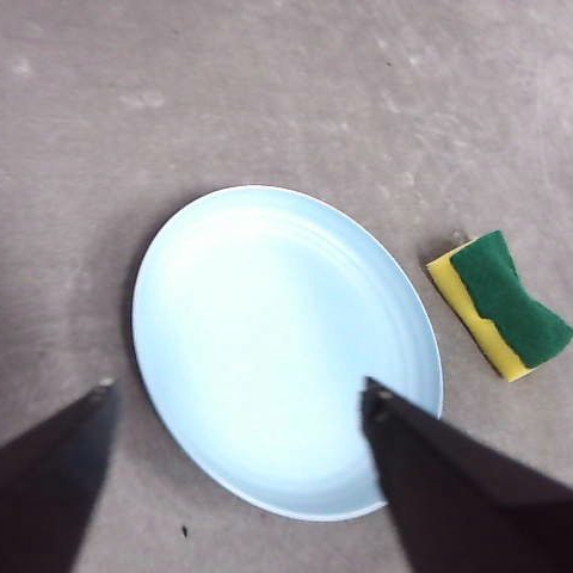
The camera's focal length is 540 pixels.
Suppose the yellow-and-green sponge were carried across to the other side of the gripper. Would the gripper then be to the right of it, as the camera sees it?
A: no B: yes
B
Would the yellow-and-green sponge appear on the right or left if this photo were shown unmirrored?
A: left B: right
B
